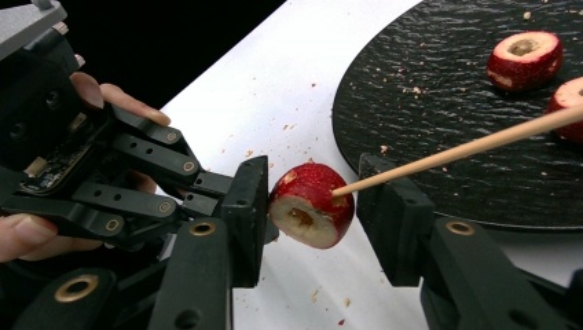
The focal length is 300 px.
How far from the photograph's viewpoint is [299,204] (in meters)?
0.092

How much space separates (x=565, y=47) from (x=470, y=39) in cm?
5.2

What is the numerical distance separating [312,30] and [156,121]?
0.279 meters

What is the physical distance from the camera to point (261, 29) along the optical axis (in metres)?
0.478

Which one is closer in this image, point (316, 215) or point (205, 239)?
point (205, 239)

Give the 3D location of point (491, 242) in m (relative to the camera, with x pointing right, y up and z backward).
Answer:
(0.043, -0.017, -0.063)

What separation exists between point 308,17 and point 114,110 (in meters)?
0.325

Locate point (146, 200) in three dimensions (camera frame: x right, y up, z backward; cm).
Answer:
(-6.2, -1.5, -12.8)

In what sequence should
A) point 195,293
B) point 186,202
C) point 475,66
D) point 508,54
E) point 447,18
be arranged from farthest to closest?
point 447,18 → point 475,66 → point 508,54 → point 186,202 → point 195,293

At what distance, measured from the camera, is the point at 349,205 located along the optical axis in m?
0.094

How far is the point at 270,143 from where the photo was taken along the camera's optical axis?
269 millimetres

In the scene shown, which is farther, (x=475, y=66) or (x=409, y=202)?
(x=475, y=66)

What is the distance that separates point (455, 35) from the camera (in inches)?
8.21

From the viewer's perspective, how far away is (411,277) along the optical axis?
0.077m

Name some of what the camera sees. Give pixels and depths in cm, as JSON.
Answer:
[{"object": "cored red fruit", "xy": [310, 206], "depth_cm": 9.0}]

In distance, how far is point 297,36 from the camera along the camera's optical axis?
15.13 inches

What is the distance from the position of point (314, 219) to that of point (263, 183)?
0.063ft

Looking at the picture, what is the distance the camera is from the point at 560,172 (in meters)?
0.121
